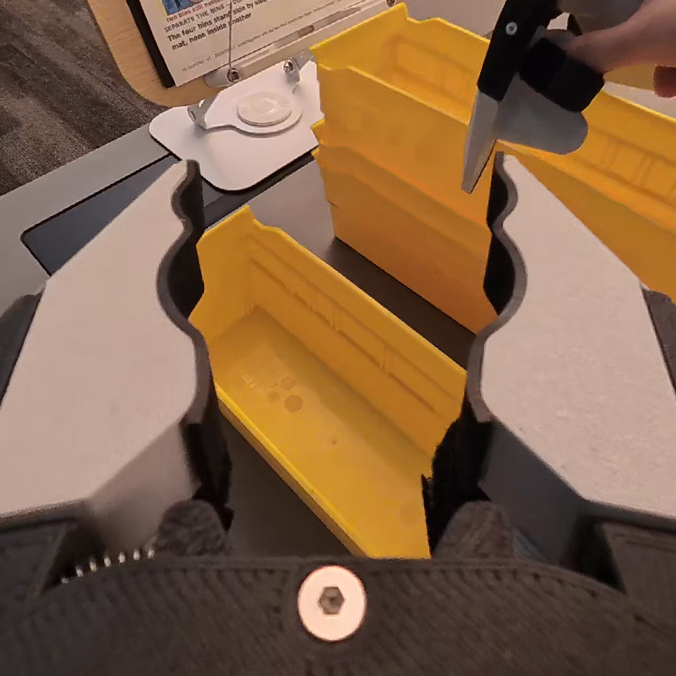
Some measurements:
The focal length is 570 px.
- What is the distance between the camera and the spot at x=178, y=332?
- 8.5 cm
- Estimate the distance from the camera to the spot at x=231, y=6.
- 41.1 cm
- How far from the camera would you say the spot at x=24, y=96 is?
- 179.2 cm
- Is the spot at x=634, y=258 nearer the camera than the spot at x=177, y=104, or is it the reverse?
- The spot at x=634, y=258
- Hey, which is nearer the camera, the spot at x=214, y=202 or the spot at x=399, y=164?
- The spot at x=399, y=164
